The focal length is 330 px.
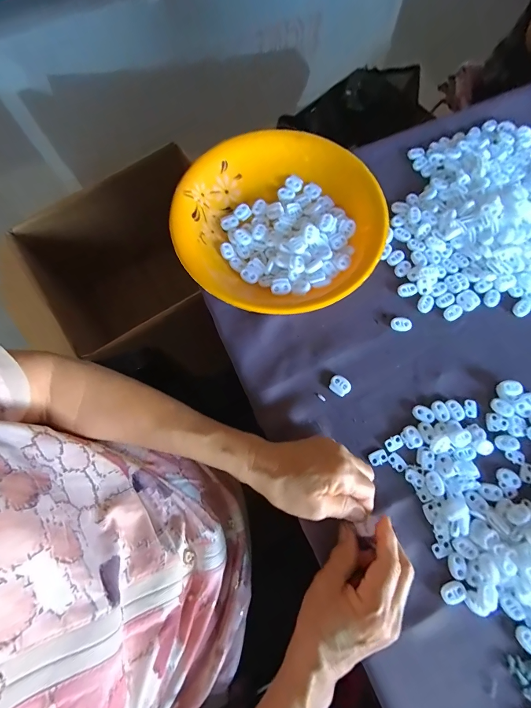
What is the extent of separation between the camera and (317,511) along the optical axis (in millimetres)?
273

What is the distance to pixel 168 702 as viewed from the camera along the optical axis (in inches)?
10.02

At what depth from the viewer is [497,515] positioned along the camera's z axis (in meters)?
0.316

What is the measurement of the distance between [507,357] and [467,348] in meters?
0.042

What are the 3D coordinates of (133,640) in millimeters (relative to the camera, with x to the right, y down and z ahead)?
(-90, 195, 226)

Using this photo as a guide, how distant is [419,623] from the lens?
0.986 feet

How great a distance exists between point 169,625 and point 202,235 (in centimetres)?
37.4

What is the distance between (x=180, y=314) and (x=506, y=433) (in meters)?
0.517

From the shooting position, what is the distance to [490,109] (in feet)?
1.590

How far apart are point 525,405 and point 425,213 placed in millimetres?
250

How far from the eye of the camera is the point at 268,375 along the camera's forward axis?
1.192ft

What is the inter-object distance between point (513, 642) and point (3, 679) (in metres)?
0.386

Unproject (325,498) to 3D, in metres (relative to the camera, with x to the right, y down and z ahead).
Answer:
(0.050, 0.121, 0.279)

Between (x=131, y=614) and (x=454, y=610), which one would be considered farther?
(x=454, y=610)

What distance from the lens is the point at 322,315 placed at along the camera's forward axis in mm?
383

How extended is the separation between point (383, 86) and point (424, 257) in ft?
1.711

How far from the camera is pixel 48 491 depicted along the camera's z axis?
209 millimetres

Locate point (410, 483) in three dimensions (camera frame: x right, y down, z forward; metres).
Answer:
(0.144, 0.129, 0.332)

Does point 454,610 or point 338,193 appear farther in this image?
point 338,193

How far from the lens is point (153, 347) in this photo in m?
0.619

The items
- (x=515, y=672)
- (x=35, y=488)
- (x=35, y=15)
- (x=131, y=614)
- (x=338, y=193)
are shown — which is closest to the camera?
(x=35, y=488)

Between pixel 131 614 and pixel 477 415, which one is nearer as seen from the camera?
pixel 131 614

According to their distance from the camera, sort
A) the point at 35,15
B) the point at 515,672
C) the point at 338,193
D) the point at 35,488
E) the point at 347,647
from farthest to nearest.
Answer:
1. the point at 35,15
2. the point at 338,193
3. the point at 515,672
4. the point at 347,647
5. the point at 35,488
